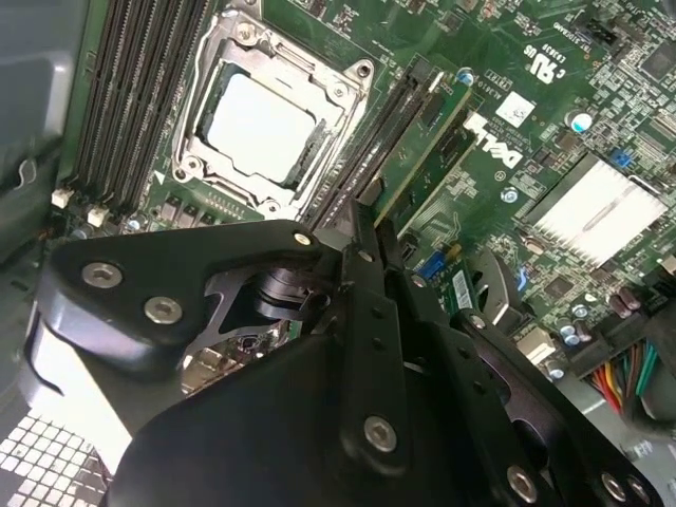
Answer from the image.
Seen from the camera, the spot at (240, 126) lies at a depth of 0.198 meters.
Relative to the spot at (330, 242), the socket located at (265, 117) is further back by 0.057 meters.
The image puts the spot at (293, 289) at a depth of 0.116 meters.
